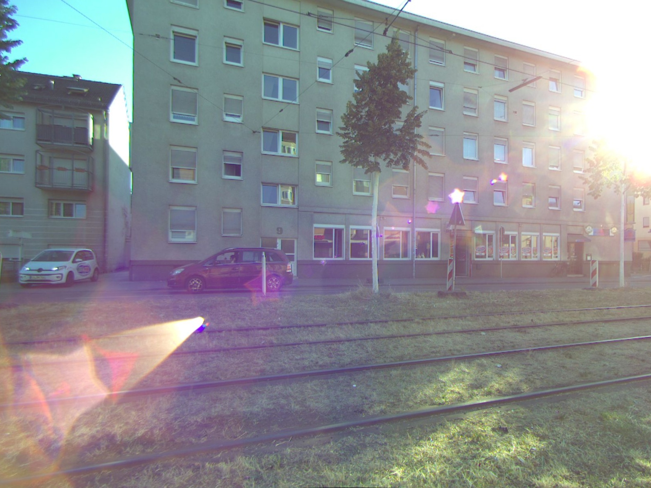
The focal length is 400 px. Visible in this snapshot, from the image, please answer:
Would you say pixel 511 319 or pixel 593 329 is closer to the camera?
pixel 593 329

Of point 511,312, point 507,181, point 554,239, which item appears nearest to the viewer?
point 511,312

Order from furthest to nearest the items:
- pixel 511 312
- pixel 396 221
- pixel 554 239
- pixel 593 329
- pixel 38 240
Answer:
pixel 38 240 → pixel 554 239 → pixel 396 221 → pixel 511 312 → pixel 593 329

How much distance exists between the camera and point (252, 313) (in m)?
8.57

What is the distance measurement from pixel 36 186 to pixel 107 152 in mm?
5196

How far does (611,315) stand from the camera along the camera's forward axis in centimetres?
863

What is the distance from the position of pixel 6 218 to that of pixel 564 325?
3482 cm

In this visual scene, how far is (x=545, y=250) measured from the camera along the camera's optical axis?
27.6m

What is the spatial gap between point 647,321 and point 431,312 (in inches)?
177

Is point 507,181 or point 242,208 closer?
point 242,208

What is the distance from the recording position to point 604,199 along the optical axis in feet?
97.2

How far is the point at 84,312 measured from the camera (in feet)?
26.9

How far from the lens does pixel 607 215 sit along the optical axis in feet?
97.6

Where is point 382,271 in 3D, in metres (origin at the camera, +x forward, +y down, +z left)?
(22.99, 1.54, -3.33)

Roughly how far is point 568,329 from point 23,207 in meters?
34.5

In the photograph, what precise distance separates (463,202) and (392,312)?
18.1m

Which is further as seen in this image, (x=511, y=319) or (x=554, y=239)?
(x=554, y=239)

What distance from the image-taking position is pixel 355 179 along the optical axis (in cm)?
2511

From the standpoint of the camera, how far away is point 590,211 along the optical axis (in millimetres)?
29125

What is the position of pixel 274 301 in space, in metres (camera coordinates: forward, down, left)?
(9.84, 1.33, 1.24)

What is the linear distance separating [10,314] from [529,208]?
27.8 m

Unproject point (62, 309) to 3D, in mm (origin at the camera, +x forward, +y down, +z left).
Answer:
(8303, 1252, 5211)

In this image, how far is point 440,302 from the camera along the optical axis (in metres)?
10.5
